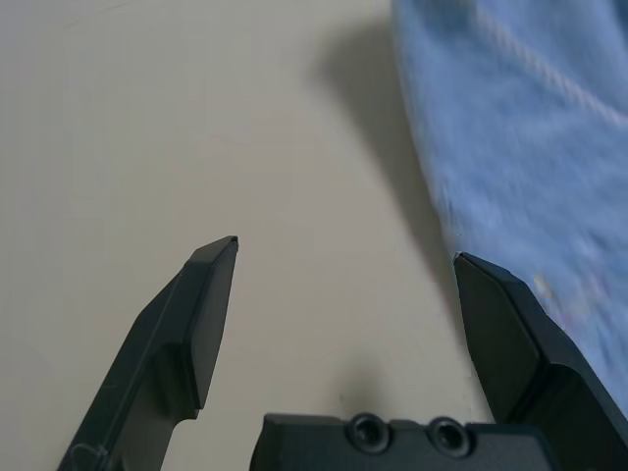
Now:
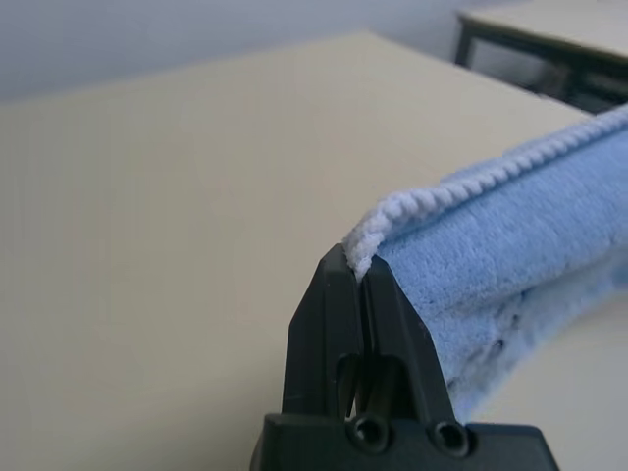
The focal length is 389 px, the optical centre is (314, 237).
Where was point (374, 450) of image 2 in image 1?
on the gripper
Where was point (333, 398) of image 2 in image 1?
on the gripper
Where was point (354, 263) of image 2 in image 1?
moved
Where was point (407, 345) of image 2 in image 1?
on the gripper
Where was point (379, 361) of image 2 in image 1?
on the gripper
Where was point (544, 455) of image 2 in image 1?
on the gripper
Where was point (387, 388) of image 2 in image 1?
on the gripper
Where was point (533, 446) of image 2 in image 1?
on the gripper
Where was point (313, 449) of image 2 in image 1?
on the gripper
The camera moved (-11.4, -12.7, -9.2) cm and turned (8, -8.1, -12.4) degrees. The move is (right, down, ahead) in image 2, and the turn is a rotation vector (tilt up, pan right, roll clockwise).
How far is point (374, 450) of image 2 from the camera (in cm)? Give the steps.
Match in image 1: it moves with the camera, so can't triangulate
Depth ≈ 5.7 cm
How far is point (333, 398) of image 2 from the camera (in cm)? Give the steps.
Match in image 1: it moves with the camera, so can't triangulate
Depth ≈ 7.2 cm
